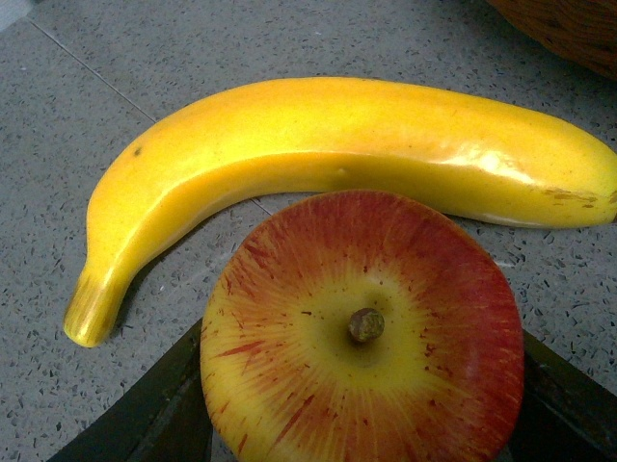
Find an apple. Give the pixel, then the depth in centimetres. (362, 332), 7 cm
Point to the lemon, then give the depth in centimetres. The camera can't see the lemon from here.
